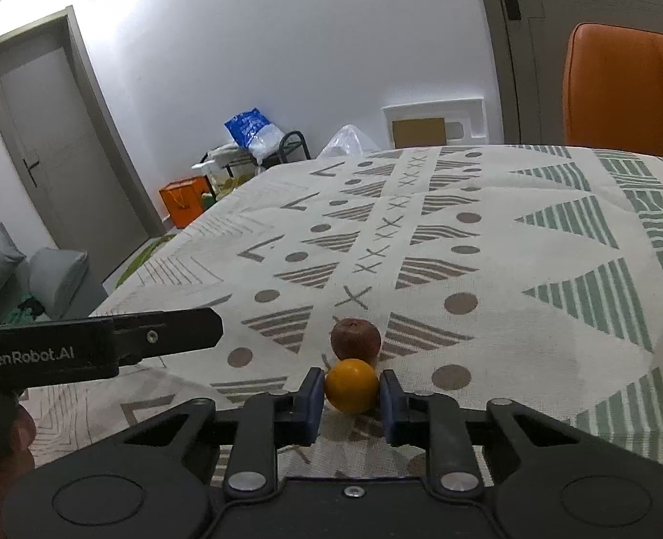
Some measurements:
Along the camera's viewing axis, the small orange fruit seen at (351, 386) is 5.2 in out.
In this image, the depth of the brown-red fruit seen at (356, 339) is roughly 6.8 in.
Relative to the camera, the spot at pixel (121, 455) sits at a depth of 2.2 in.
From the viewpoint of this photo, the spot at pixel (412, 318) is 7.5 in away.
